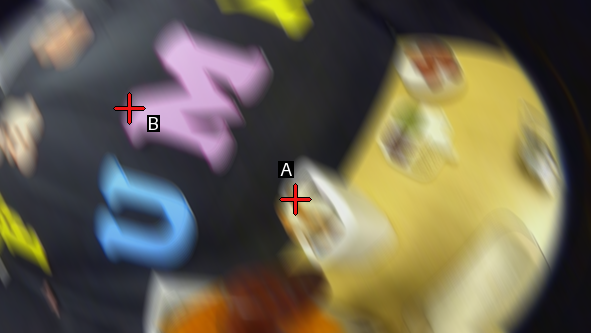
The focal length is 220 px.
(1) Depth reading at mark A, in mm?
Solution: 397 mm
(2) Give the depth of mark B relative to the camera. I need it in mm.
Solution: 411 mm
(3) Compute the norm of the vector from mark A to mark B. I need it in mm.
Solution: 493 mm
